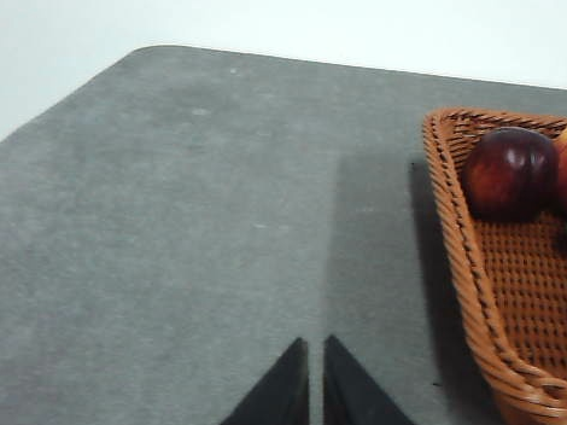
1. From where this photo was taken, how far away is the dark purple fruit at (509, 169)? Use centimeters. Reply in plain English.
The range from the camera to the dark purple fruit at (509, 169) is 35.1 cm.
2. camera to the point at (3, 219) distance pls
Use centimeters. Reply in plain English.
Looking through the camera, the point at (3, 219) is about 36.7 cm away.
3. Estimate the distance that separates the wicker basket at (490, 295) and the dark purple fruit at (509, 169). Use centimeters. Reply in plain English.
From the wicker basket at (490, 295) to the dark purple fruit at (509, 169) it is 14.8 cm.
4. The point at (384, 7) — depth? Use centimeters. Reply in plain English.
In camera coordinates, the point at (384, 7) has a depth of 67.5 cm.
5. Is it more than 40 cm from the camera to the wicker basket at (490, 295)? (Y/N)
N
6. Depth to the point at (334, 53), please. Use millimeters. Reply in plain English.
From the lens, the point at (334, 53) is about 710 mm away.
